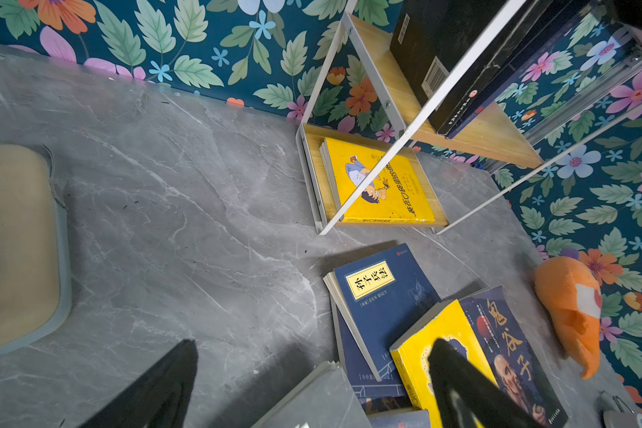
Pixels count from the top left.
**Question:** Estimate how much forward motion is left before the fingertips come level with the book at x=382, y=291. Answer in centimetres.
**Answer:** 19.9

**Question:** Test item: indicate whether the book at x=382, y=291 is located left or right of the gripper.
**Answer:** right

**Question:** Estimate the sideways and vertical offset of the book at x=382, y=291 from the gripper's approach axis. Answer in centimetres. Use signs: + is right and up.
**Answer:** 10.0, -15.7

